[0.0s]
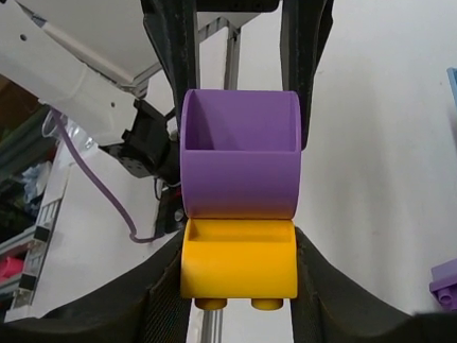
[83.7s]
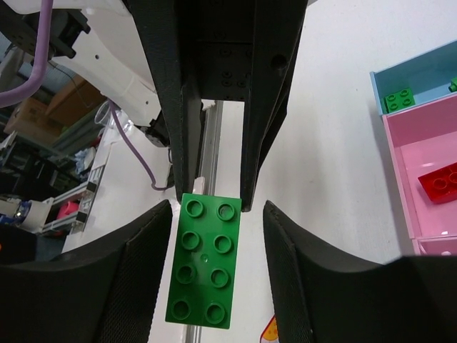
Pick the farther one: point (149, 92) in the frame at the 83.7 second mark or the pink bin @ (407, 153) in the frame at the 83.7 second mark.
Point (149, 92) in the frame at the 83.7 second mark
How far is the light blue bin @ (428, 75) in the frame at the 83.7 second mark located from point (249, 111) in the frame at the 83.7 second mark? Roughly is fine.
0.35 meters
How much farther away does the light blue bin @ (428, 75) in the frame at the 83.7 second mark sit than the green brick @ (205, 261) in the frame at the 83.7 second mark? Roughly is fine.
0.23 meters
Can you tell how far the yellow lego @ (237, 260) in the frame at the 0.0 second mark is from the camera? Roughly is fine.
0.11 meters
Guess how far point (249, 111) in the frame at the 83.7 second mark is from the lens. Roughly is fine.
0.14 meters
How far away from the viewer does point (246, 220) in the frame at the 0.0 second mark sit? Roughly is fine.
0.12 meters
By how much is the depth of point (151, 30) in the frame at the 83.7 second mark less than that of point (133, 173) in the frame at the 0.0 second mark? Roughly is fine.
0.48 meters
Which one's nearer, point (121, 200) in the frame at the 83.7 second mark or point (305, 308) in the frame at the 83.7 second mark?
Point (305, 308) in the frame at the 83.7 second mark
